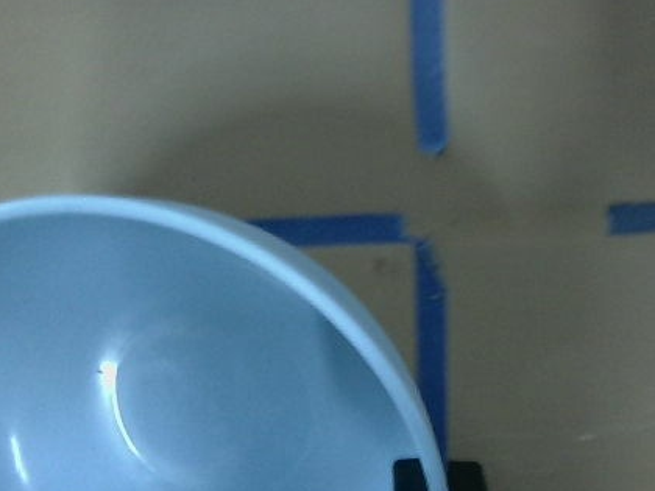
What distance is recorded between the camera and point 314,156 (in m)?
0.224

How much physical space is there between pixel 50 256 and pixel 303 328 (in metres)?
0.061

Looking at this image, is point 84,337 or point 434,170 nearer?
point 84,337

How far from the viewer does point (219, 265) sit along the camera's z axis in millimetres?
178

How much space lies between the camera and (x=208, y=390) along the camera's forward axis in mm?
194

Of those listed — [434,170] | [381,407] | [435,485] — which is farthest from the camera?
[434,170]

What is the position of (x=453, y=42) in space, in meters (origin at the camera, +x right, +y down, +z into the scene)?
(0.037, -0.060, 0.211)

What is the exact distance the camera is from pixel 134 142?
23.0cm

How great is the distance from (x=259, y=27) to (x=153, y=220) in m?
0.083

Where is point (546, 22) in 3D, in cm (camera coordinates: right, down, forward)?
(6.4, -6.6, 20.6)

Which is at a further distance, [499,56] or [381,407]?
[499,56]

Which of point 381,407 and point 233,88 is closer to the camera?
point 381,407

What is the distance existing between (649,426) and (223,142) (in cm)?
16.7

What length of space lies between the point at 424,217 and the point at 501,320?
4.2 centimetres

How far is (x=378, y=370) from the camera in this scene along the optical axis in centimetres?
15.1

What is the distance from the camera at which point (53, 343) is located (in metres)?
0.186

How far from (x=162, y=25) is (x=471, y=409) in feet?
0.511

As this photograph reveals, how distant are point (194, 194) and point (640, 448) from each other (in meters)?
0.169

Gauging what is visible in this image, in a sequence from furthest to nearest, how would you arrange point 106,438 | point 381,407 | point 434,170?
point 434,170 > point 106,438 > point 381,407

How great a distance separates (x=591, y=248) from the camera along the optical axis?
0.723ft

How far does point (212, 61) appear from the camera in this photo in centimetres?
22.1

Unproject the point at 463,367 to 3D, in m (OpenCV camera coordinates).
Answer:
(0.045, 0.040, 0.235)

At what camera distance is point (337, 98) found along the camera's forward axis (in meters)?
0.219
